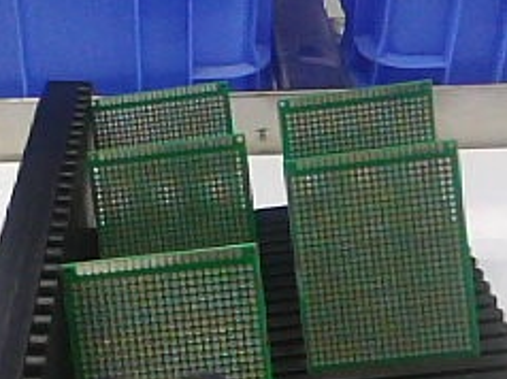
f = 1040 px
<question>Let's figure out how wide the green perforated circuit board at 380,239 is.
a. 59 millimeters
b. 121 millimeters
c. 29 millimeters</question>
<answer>a</answer>
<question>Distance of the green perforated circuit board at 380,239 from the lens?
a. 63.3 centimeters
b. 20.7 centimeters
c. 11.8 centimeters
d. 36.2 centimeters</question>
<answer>d</answer>
